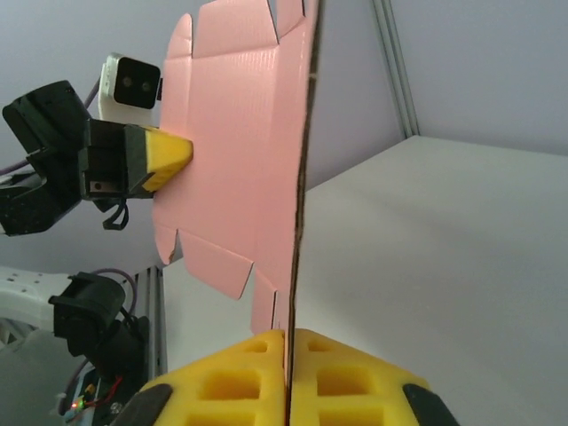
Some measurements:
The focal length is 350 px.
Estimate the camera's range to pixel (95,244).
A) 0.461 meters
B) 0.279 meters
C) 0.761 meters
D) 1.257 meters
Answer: C) 0.761 meters
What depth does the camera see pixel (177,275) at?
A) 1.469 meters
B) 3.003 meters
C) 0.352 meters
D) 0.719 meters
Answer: D) 0.719 meters
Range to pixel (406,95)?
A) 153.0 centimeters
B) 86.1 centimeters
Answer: B) 86.1 centimeters
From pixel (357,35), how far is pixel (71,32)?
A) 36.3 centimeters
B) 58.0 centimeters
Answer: B) 58.0 centimeters
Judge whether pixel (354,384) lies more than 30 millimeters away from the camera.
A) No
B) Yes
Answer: B) Yes
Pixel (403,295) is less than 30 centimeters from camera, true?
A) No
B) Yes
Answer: A) No
